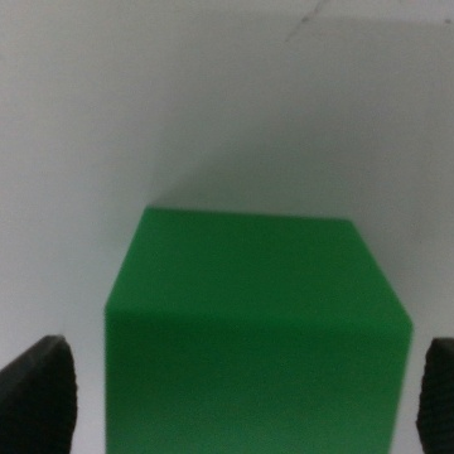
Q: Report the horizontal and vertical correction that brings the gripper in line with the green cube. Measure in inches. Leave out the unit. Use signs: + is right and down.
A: [+0.0, -1.0]
